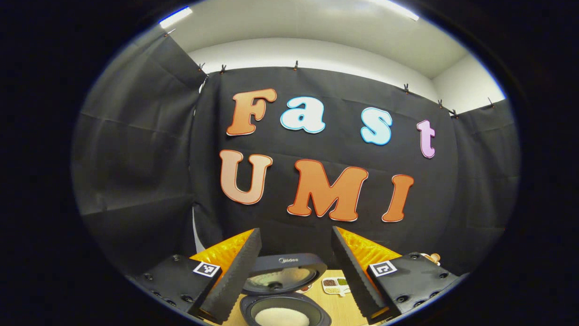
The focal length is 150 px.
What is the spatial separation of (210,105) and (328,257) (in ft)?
4.268

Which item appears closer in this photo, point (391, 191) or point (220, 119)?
point (391, 191)

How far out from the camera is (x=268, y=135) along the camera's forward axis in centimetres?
77.9

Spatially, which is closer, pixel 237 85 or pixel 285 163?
pixel 285 163

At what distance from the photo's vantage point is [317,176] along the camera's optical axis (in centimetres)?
71.5

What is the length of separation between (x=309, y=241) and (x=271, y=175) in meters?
0.447

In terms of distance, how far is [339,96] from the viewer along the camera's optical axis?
753mm

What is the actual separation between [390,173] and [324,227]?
0.476 m

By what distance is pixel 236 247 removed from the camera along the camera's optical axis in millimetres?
101

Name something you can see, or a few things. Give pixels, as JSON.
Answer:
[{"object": "small divided dish", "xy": [334, 285]}, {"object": "rice cooker", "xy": [284, 315]}]

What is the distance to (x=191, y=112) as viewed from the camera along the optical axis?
0.811m

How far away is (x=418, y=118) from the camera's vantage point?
0.664m

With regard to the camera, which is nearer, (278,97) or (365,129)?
(365,129)

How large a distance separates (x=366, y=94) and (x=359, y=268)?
95.3cm

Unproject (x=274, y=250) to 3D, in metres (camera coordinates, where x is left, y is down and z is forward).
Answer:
(0.089, 0.559, 0.717)

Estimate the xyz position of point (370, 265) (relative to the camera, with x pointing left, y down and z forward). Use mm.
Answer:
(-49, 72, 62)

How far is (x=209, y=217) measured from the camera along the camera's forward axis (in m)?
0.856

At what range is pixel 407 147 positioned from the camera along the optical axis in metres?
0.662
